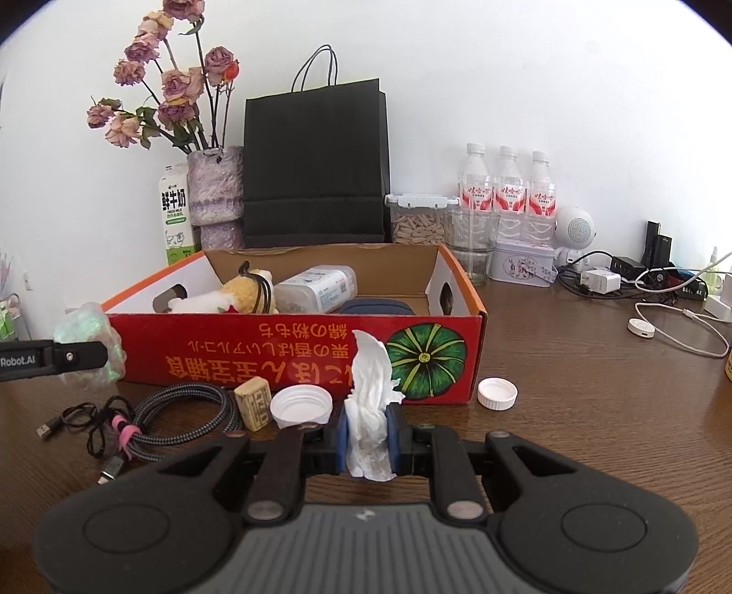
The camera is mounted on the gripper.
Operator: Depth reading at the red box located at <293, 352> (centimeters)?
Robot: I'd say 22.6 cm.
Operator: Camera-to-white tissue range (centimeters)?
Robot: Close to 13.5 cm.
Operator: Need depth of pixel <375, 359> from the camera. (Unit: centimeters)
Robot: It's about 15.8 cm away.
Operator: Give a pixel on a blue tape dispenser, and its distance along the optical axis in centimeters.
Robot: The camera can't see the blue tape dispenser from here.
